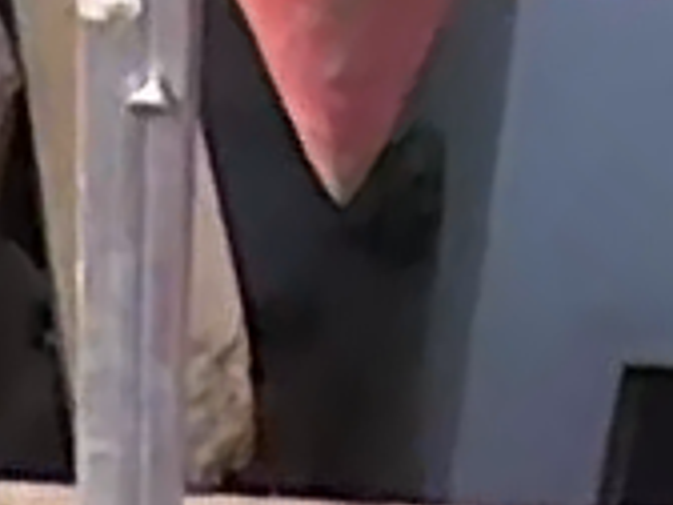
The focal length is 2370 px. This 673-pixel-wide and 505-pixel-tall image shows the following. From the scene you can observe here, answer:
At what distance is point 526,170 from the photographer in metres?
2.259

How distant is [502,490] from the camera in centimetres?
255.1

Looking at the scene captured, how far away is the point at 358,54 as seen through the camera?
1.125 feet

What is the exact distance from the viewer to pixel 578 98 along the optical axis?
7.071ft

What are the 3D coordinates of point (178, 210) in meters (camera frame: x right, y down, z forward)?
(-0.025, -0.007, 0.372)

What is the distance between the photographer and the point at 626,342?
231.6 centimetres

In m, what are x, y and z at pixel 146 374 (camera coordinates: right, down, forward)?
(-0.031, 0.020, 0.392)

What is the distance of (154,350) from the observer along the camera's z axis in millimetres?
389

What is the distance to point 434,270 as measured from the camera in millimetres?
2437

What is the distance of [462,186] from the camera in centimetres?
232.8

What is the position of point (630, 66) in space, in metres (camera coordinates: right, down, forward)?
(0.258, -0.163, 2.085)

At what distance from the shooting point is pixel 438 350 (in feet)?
8.227
